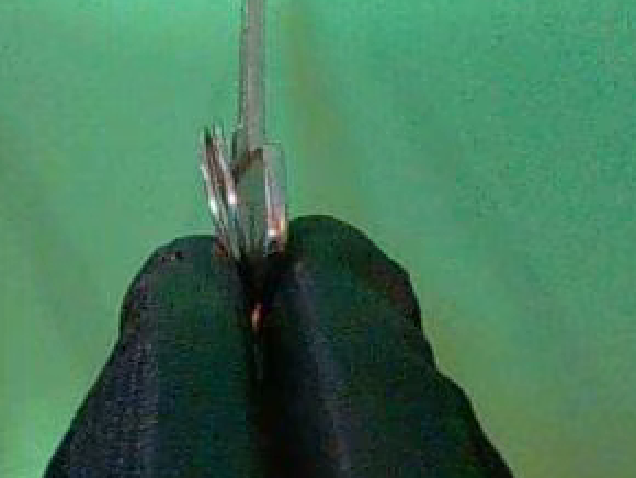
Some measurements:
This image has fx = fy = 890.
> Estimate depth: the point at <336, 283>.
The point at <336, 283> sits about 8.2 centimetres away.
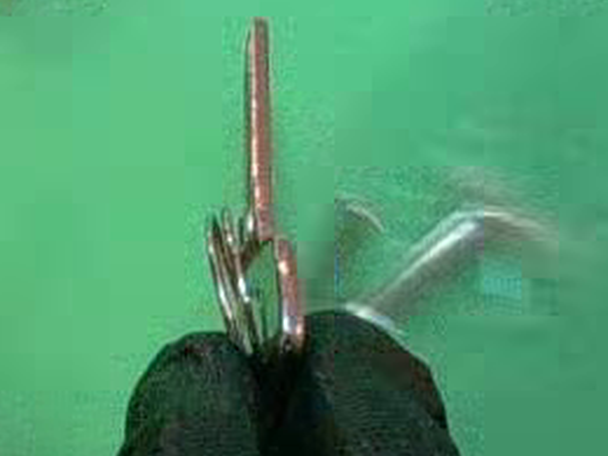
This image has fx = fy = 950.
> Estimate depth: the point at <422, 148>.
The point at <422, 148> sits about 12.4 centimetres away.
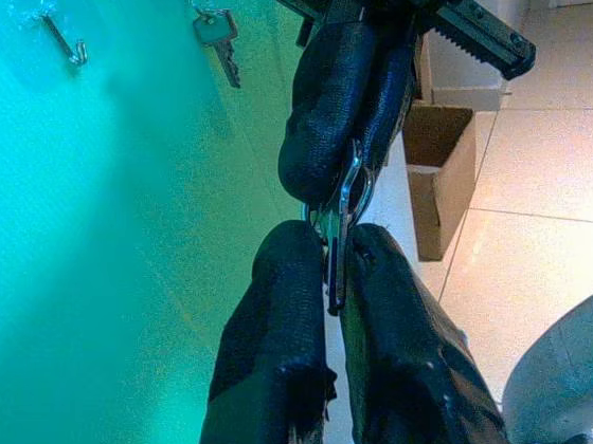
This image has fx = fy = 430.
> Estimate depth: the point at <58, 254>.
The point at <58, 254> sits about 20.7 centimetres away.
